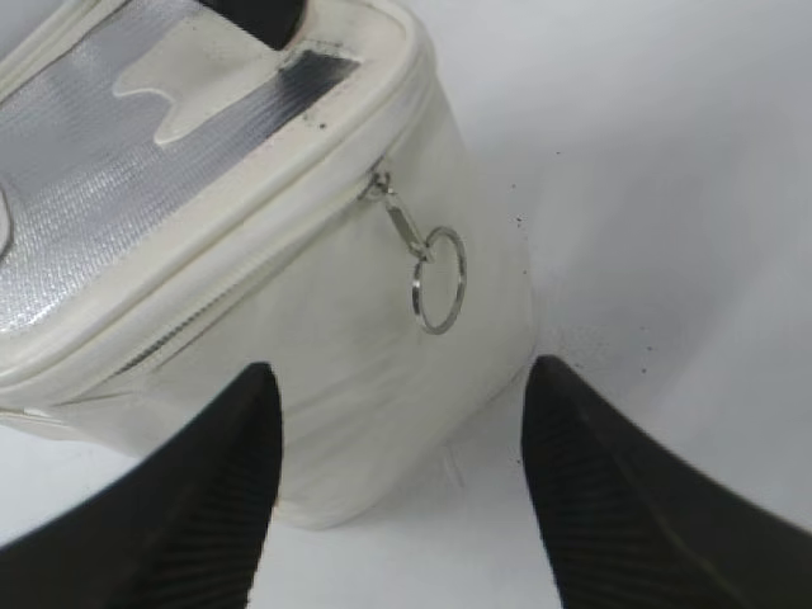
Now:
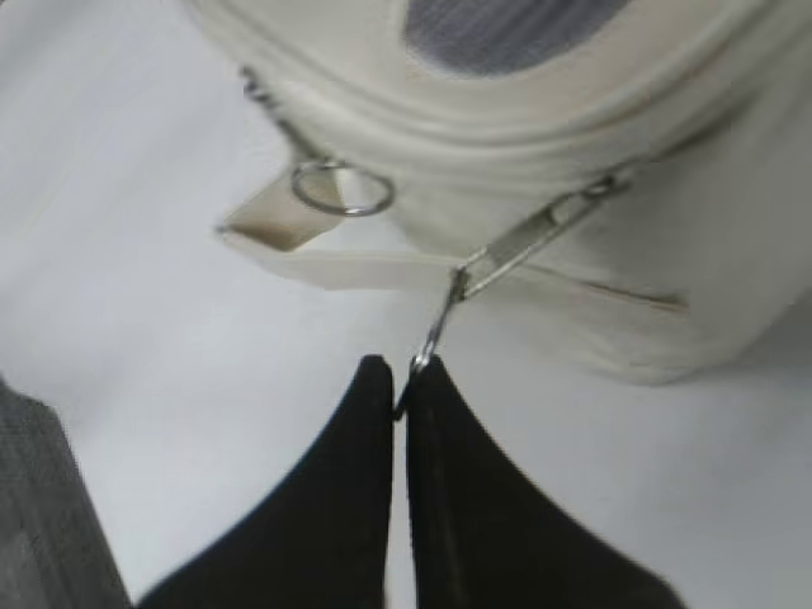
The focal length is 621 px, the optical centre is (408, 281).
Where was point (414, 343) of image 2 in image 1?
hidden
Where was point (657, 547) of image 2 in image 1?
out of view
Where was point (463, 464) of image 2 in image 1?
on the gripper
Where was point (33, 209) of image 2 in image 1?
out of view
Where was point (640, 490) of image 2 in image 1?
out of view
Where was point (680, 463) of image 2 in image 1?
out of view
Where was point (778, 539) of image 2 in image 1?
out of view
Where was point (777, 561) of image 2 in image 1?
out of view
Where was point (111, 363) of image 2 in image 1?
out of view
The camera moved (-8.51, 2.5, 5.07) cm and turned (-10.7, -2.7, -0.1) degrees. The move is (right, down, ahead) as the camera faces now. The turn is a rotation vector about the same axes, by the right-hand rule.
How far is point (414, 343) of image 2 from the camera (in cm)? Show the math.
Match in image 1: hidden, so can't triangulate
Depth ≈ 24.8 cm
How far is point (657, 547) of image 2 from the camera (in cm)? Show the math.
Match in image 1: out of view, so can't triangulate
Depth ≈ 19.0 cm
